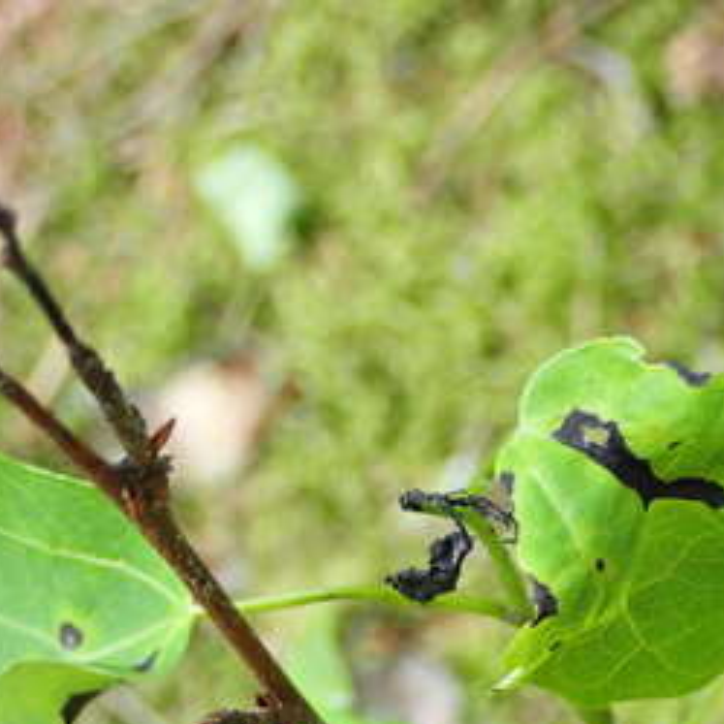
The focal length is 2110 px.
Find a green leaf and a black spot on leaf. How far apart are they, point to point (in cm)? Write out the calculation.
Green leaf: at (676, 521), depth ≈ 26.8 cm
Black spot on leaf: at (632, 463), depth ≈ 26.2 cm
Difference across the image ≈ 0.9 cm
Depth difference = 26.8 − 26.2 = 0.6 cm
Total distance = √(difference across the image² + depth difference²) = √(0.9² + 0.6²) = 1.1 cm
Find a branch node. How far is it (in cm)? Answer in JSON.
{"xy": [245, 722], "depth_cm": 26.3}
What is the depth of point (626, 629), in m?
0.273
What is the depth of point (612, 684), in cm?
27.8
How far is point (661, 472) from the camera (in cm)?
26.4
